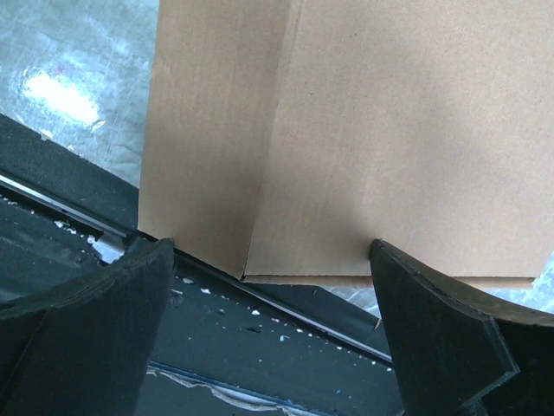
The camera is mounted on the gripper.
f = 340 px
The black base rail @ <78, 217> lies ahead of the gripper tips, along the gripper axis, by twenty-four millimetres.
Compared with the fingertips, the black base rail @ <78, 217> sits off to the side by one hundred millimetres left.
